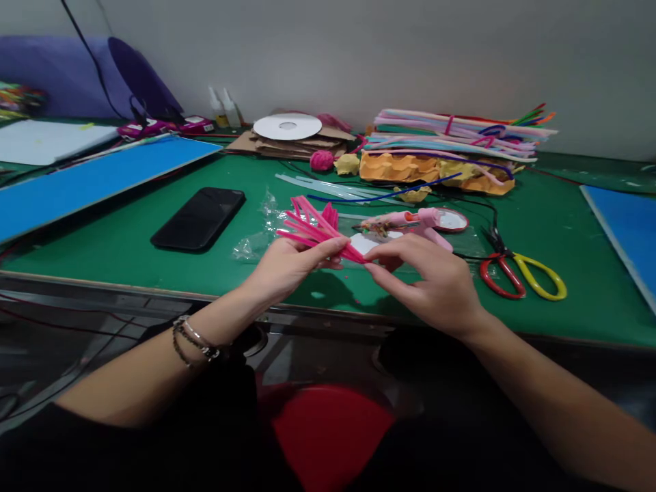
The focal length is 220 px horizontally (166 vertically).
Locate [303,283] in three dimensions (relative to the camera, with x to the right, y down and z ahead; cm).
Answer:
(-3.2, 6.6, 28.1)

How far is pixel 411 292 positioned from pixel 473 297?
1.66 inches

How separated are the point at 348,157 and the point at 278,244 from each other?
327mm

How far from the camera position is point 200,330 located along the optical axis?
17.8cm

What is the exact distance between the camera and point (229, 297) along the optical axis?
0.188 metres

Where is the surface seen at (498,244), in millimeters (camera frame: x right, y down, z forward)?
(261, -2, 340)

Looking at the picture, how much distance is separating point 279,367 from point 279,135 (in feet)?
3.170

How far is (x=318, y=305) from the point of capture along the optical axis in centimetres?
26.1

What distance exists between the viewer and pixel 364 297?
0.265m

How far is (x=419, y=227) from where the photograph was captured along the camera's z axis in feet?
0.921

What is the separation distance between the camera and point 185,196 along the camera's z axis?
0.355 meters

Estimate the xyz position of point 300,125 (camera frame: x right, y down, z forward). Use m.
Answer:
(-0.062, -0.353, 0.474)

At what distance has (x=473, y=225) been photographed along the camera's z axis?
0.376 meters

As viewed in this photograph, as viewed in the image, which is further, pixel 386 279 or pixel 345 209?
pixel 345 209

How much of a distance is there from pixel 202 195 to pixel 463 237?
1.453 feet

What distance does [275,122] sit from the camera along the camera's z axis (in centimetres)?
47.8

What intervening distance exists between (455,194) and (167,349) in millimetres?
517

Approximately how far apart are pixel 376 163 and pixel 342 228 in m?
0.204

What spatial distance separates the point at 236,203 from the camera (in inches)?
13.91
